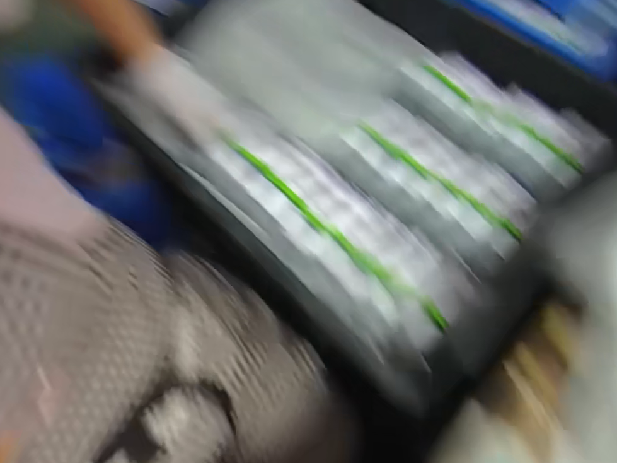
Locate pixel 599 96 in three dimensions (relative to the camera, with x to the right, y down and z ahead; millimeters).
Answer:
(375, -174, 484)

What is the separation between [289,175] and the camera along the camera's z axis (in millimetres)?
506

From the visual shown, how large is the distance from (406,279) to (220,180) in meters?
0.265

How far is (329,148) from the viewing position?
522mm

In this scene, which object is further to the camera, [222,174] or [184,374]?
[222,174]

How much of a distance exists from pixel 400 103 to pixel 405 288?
275 mm

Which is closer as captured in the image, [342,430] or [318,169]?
[342,430]

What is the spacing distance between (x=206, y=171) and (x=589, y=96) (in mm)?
512

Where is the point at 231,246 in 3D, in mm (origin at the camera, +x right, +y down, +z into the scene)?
(-109, 22, 558)

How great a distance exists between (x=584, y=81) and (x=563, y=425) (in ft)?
1.429

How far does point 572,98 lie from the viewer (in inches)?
20.32

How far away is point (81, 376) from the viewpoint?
29.7 centimetres

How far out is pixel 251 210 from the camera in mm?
482

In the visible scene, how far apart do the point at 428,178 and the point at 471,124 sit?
0.111 meters

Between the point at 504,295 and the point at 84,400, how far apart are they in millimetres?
387

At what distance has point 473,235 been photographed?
452mm

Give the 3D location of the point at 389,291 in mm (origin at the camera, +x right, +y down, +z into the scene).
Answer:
(90, 66, 423)

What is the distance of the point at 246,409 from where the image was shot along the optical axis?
435 mm

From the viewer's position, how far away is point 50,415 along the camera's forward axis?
11.06 inches

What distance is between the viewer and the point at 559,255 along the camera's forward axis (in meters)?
0.347

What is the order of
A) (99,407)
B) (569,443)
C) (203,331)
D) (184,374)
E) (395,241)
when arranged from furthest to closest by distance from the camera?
(395,241)
(203,331)
(184,374)
(99,407)
(569,443)

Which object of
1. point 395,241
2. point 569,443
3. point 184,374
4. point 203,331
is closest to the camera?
point 569,443

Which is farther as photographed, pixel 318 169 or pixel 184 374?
pixel 318 169
